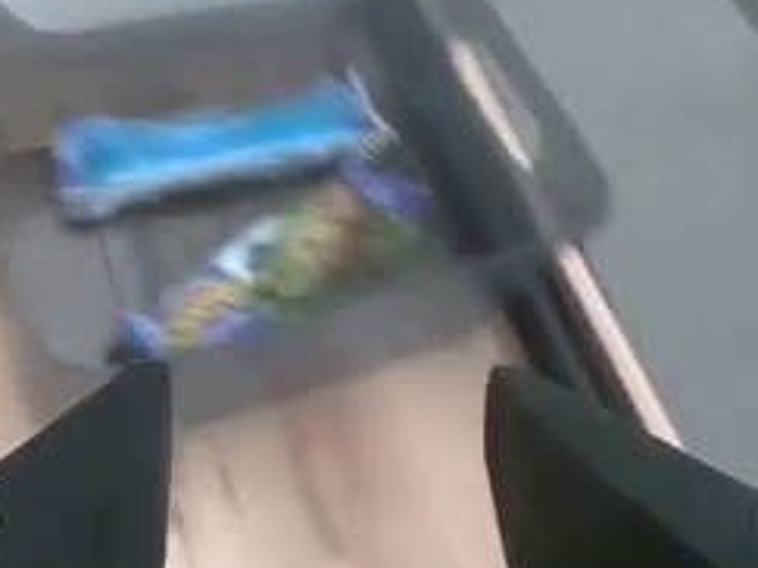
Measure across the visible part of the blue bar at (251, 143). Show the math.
Physical span ≈ 13.2 cm
Edge pixels: (57, 175), (383, 122)
Apparent span = √((383 − 57)² + (175 − 122)²) = 330 px
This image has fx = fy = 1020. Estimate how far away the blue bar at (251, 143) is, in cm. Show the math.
Depth = focal length × physical span ÷ apparent span = 1020 × 13.2 ÷ 330 = 40.8 cm
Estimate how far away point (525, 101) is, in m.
0.356
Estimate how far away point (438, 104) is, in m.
0.398
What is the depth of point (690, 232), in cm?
158.8
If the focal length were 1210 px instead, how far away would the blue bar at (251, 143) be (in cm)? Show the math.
Depth = focal length × physical span ÷ apparent span = 1210 × 13.2 ÷ 330 = 48.4 cm
